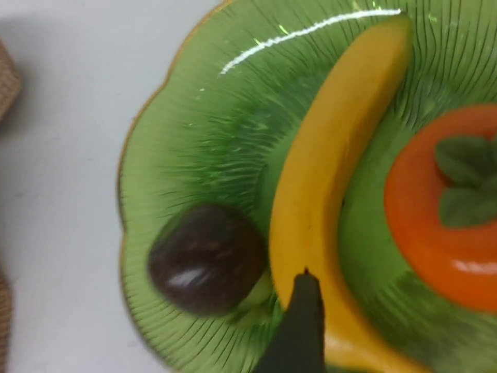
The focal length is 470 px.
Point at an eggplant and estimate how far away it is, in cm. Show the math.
Position in the image: (207, 266)
Endpoints: (152, 281), (263, 240)
Size in pixels = √((263 - 152)² + (281 - 240)²) = 118 px
True size ≈ 6.3 cm
Depth = focal length · true size / size in pixels = 470 · 6.3 / 118 = 25.1 cm
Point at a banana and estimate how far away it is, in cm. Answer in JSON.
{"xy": [366, 75], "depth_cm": 23.1}
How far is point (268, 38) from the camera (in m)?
0.278
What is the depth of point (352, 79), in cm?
23.2
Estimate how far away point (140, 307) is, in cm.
27.3
